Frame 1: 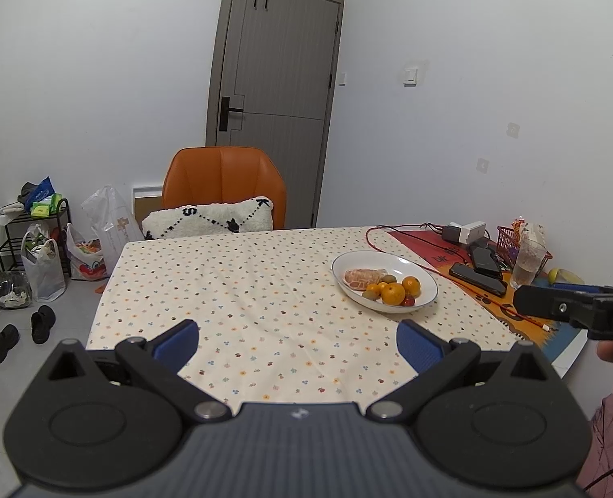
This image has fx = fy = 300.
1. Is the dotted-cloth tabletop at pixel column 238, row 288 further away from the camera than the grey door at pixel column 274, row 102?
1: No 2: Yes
1
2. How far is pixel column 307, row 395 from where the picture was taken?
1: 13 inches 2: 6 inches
1
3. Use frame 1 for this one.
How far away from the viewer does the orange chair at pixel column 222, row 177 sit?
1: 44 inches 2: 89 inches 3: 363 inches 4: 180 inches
1
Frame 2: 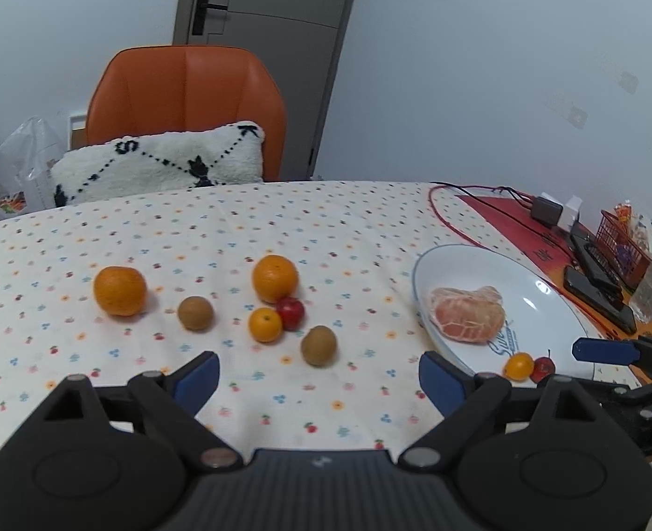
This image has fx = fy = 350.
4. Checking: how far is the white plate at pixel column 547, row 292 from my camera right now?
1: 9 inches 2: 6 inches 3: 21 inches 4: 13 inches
4
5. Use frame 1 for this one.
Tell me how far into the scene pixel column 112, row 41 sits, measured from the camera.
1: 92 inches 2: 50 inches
2
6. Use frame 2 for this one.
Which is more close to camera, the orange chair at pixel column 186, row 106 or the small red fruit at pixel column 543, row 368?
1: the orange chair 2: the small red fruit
2
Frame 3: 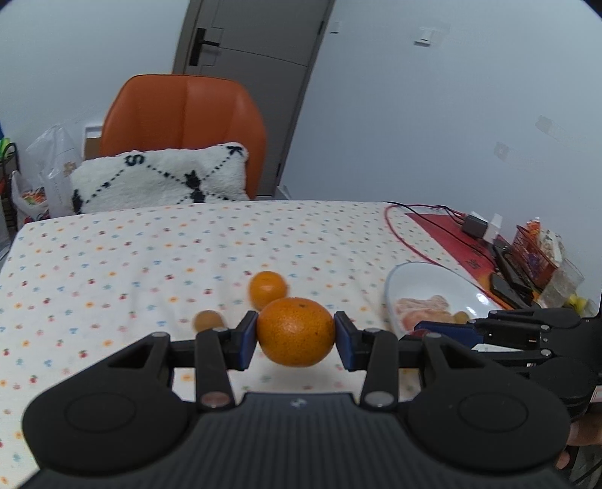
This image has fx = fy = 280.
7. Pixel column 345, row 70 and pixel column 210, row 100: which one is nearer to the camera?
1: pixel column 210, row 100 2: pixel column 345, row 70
1
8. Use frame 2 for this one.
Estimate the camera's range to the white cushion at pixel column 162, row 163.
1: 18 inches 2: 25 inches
2
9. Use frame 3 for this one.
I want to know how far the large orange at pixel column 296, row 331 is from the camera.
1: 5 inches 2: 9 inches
1
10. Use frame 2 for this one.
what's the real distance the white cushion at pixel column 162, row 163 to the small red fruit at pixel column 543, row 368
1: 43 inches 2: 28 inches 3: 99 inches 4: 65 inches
2
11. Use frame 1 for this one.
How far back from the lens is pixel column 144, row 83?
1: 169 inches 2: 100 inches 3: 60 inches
3
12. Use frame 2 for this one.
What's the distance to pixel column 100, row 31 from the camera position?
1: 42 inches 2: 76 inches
1
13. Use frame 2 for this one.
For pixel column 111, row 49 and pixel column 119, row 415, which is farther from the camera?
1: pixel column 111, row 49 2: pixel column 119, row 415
1
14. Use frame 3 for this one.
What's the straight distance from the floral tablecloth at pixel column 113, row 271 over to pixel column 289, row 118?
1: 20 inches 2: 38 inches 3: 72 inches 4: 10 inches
3
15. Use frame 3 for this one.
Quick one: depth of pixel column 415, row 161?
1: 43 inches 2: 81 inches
1
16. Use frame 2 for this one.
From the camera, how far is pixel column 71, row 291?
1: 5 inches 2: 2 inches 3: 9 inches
3
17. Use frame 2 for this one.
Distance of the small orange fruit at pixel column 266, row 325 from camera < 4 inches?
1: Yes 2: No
2
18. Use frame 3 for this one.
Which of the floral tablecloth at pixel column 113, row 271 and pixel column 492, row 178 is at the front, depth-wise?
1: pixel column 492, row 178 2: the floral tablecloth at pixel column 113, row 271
2
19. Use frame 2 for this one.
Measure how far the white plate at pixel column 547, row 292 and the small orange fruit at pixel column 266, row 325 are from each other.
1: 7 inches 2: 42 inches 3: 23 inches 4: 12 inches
4
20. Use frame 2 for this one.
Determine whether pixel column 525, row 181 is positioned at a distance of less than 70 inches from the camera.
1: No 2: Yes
2
